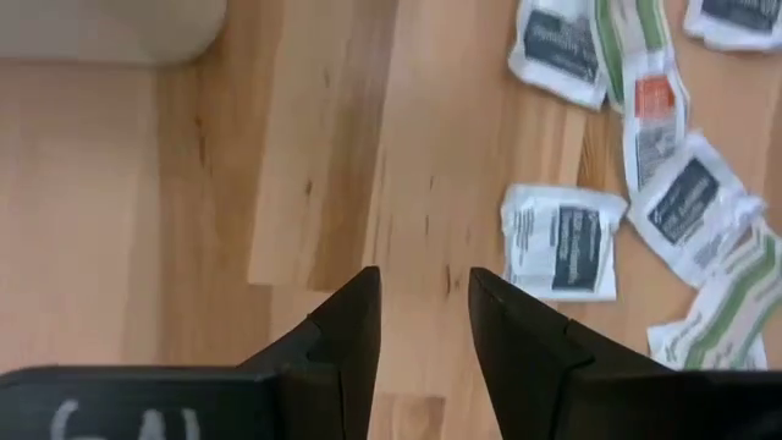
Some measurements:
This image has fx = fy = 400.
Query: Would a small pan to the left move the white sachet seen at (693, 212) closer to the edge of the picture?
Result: yes
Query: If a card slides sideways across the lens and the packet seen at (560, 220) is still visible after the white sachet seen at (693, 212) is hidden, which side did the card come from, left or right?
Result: right
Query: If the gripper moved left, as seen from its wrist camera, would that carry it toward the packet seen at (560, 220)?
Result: no
